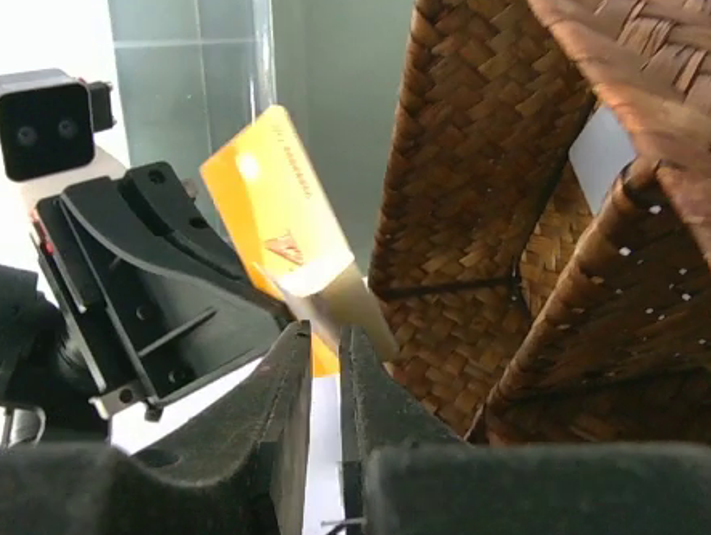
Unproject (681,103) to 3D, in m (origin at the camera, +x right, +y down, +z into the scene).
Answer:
(0.051, -0.026, 0.097)

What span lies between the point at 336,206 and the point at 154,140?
107mm

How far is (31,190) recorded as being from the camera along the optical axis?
0.919 feet

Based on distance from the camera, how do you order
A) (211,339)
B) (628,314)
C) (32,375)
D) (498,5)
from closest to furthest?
(628,314)
(498,5)
(211,339)
(32,375)

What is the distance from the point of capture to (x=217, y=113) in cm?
34.2

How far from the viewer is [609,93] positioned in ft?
0.333

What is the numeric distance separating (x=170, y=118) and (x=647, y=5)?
27.2cm

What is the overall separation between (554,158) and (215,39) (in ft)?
0.610

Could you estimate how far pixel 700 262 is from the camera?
0.124 metres

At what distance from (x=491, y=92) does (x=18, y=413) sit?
32.5cm

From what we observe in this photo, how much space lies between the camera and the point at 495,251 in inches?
11.72

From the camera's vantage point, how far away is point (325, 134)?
34.8cm

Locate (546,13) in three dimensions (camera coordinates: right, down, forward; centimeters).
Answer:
(3.6, -4.8, 11.7)

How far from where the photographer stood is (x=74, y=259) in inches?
10.27

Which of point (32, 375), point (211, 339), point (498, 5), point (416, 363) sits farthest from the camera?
point (32, 375)

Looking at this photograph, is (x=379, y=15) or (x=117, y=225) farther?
(x=379, y=15)

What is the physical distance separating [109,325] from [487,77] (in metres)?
0.184

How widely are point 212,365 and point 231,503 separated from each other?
18.8 cm

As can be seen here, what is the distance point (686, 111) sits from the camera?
0.096 m

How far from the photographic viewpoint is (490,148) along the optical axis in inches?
9.64

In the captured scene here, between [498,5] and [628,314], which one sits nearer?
[628,314]

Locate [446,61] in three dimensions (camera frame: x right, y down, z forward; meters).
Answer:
(0.030, -0.067, 0.205)

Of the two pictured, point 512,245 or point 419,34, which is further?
point 512,245
